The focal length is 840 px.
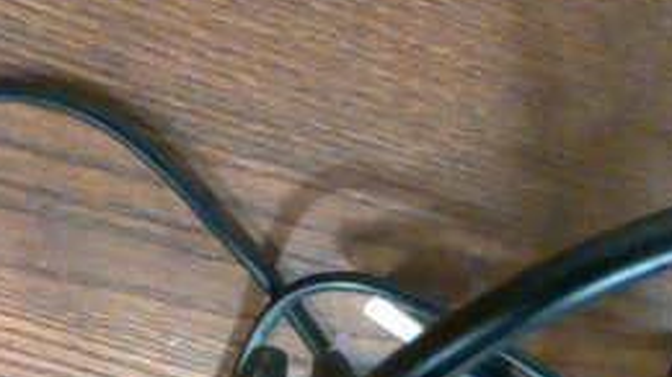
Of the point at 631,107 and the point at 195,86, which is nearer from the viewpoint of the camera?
the point at 195,86

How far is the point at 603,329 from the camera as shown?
18.5 cm

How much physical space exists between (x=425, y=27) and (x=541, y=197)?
0.044 meters

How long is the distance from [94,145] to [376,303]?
0.063m

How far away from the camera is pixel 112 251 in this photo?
0.154 meters

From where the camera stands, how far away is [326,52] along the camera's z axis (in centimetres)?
15.6

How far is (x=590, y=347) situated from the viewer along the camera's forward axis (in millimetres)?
185

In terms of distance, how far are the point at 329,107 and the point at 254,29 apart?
0.81 inches

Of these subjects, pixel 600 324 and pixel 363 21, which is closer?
pixel 363 21

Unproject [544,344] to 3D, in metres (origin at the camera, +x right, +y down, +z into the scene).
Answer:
(0.044, 0.032, 0.182)

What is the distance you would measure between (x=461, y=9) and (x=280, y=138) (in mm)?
43

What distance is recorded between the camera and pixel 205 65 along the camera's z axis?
151 millimetres

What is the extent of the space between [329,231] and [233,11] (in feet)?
0.150

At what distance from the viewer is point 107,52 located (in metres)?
0.146

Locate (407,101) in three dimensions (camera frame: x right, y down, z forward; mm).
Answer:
(14, -17, 162)

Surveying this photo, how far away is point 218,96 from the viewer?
0.501 feet

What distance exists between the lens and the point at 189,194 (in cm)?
15.4

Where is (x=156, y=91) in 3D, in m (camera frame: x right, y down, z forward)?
(-0.032, -0.018, 0.149)

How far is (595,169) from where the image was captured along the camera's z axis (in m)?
0.176

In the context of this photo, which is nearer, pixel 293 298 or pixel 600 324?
pixel 293 298

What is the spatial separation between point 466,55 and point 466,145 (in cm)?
1.8
